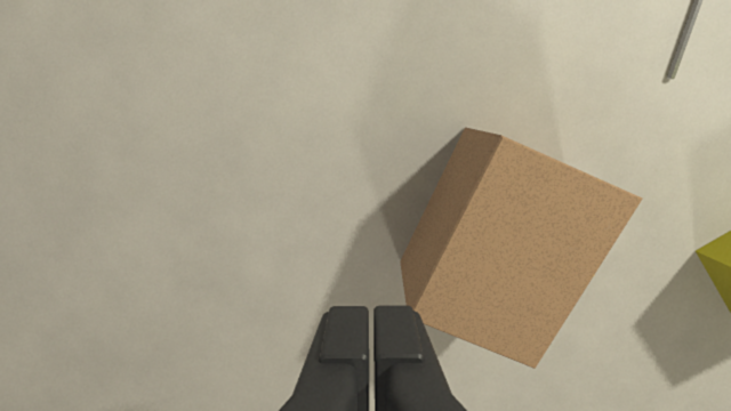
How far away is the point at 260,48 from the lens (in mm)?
199

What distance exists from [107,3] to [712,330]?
0.386m

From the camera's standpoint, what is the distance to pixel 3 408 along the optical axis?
261 millimetres

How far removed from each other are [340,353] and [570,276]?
0.409ft

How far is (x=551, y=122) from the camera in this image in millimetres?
203

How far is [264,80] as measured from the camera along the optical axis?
0.203 metres

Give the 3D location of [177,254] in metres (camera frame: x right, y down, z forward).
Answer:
(-0.112, 0.029, 0.229)

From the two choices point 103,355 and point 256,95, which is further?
point 103,355

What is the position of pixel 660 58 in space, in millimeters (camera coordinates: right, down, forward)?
(150, -74, 194)

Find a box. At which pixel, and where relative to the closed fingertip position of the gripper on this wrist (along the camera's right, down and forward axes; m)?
(509, 244), offset (0.057, -0.016, 0.066)

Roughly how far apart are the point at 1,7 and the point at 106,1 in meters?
0.056

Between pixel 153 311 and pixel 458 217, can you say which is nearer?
pixel 458 217

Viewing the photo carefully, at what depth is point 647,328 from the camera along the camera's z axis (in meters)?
0.231

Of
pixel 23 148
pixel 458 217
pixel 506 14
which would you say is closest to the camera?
pixel 458 217

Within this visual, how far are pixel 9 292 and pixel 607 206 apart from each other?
33.3 centimetres

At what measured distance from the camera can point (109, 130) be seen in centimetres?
21.2

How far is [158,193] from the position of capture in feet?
0.722

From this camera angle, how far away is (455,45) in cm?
19.5
